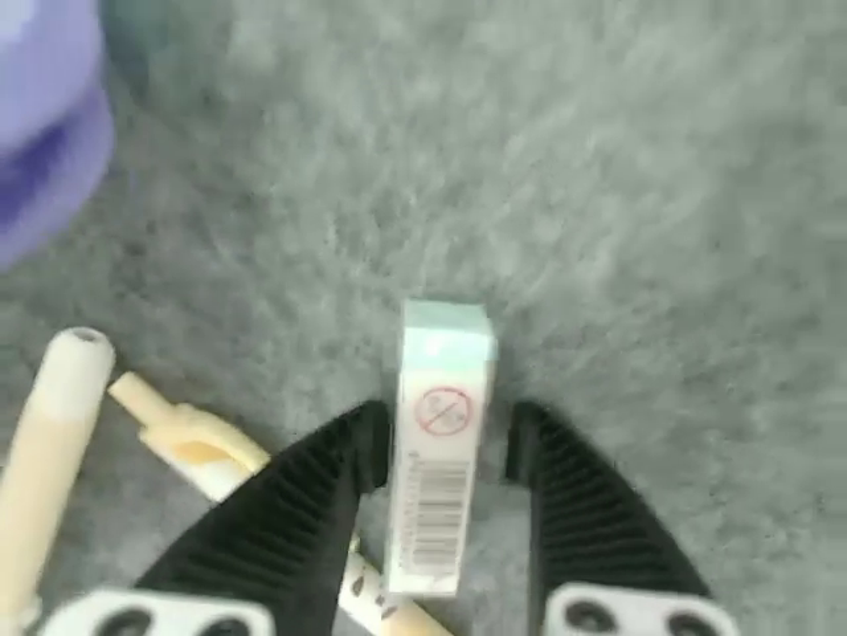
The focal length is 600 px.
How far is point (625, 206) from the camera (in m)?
0.108
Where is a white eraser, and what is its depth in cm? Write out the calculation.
Location: (440, 518)
Edge pixels: (394, 447), (476, 452)
Apparent size = √((476 - 394)² + (452 - 447)²) = 82 px
Actual size ≈ 1.5 cm
Depth = focal length · actual size / apparent size = 600 · 1.5 / 82 = 11.0 cm
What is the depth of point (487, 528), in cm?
13.3
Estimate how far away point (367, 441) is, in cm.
11.0
